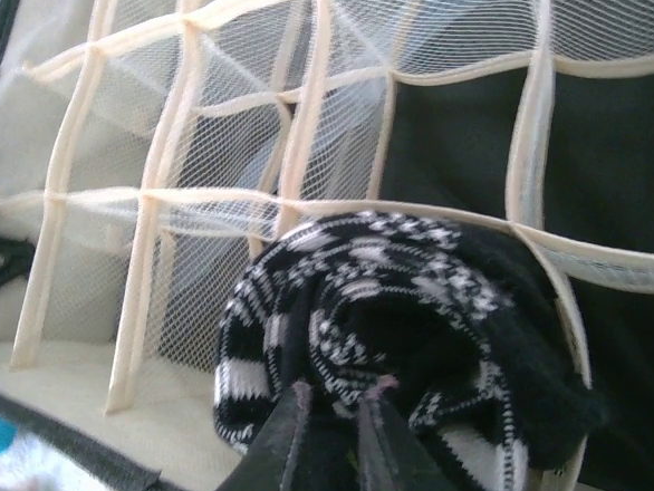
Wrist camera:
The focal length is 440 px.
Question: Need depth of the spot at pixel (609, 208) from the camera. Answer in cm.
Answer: 16.5 cm

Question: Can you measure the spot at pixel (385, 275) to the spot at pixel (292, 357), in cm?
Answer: 2.8 cm

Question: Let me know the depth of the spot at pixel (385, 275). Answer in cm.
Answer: 9.5 cm

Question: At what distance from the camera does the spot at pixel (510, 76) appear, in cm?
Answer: 19.1 cm

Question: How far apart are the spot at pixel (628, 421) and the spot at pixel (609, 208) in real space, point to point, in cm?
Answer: 7.7 cm

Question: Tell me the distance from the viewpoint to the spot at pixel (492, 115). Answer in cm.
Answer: 19.3 cm

